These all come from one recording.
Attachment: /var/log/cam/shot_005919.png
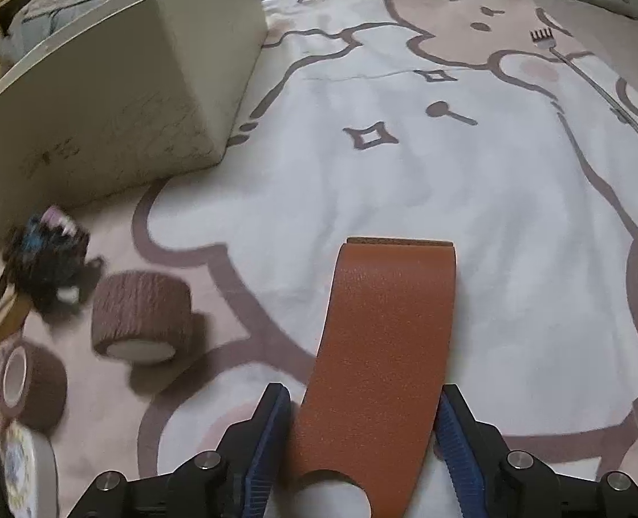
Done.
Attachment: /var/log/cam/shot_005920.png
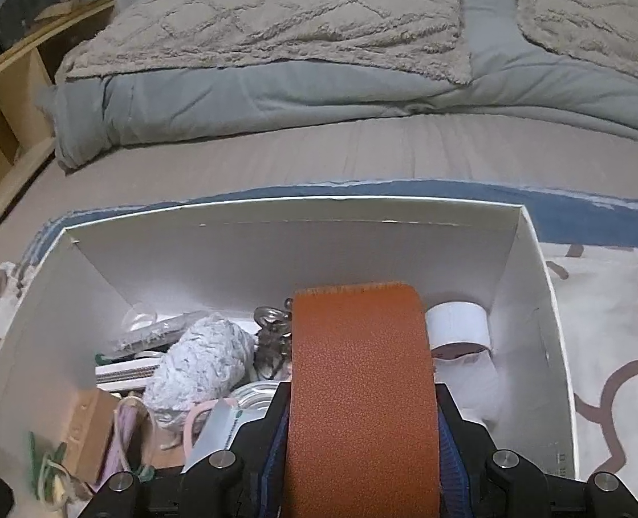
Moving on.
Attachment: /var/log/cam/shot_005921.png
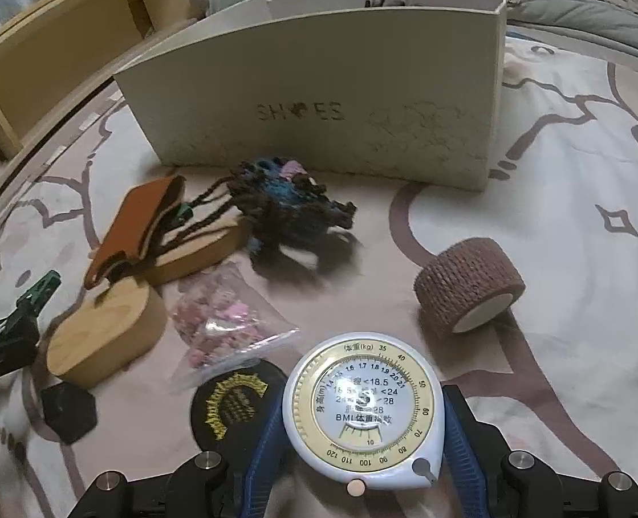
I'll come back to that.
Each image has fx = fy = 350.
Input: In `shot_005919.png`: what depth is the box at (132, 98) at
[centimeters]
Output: approximately 16.4 cm
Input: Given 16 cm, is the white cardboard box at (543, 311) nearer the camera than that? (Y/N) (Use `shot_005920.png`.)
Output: Y
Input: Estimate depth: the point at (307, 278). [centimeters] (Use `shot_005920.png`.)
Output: approximately 21.0 cm
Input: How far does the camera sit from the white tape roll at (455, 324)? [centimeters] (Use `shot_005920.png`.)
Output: approximately 19.1 cm
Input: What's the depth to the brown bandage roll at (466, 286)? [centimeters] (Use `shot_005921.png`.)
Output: approximately 12.1 cm
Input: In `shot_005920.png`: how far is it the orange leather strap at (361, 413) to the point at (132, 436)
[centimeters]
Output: approximately 16.8 cm
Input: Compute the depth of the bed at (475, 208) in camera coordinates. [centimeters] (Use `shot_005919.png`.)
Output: approximately 16.0 cm
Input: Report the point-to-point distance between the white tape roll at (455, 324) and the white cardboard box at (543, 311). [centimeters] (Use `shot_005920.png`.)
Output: approximately 8.0 cm
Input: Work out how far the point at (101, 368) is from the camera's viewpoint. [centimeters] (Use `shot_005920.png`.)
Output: approximately 21.3 cm
